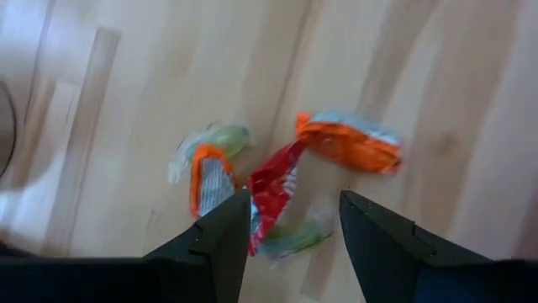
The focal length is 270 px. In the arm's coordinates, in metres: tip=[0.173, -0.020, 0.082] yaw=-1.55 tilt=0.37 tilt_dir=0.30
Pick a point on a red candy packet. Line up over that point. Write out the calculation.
Red candy packet: at (271, 181)
Where the gripper would land: (299, 181)
Offset right in the image ≈ -0.016 m
Offset up in the image ≈ 0.003 m
Image right, in the arm's axes = (cos(yaw), sin(yaw)) = (cos(-1.55), sin(-1.55)) = (0.021, -1.000)
Image up, in the arm's axes = (-sin(yaw), cos(yaw)) = (1.000, 0.021)
Move = offset right × image right + offset up × image up = -0.016 × (0.021, -1.000) + 0.003 × (1.000, 0.021) = (0.003, 0.016) m
New position = tip + move = (0.173, -0.020) + (0.003, 0.016) = (0.176, -0.004) m
Distance to move = √(0.003² + 0.016²) = 0.016 m
Lined up already (within 0.02 m)? 0.016 < 0.02, so yes
